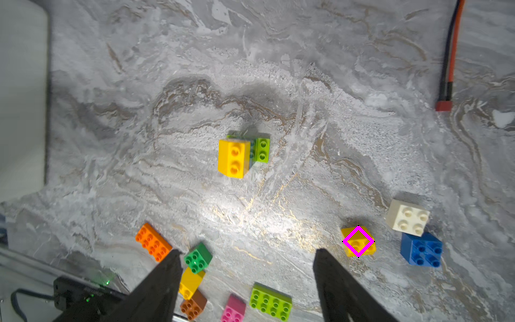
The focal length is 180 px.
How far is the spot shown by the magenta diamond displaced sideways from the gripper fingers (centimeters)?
Right 13.6 centimetres.
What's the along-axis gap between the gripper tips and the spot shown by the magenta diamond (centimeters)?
9.8 centimetres.
